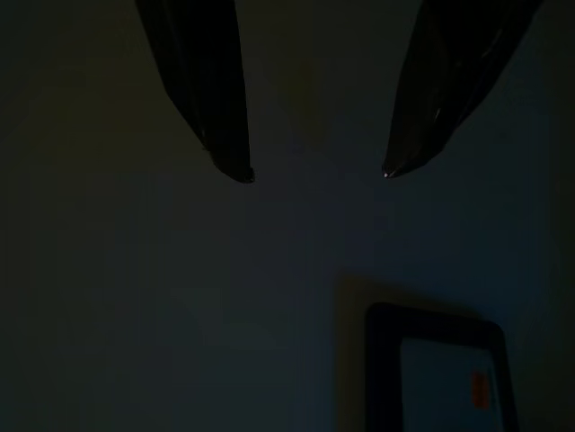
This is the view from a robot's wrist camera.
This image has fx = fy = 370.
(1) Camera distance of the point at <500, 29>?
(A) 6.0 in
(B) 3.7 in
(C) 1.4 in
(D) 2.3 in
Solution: D
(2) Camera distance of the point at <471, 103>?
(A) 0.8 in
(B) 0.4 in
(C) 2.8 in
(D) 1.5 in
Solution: C
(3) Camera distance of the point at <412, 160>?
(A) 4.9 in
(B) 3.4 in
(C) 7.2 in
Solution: B
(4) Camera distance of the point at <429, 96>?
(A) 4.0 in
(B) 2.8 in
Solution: B
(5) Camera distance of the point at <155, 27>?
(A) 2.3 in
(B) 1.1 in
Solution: A
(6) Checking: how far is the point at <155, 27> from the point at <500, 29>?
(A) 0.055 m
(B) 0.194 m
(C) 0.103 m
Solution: A
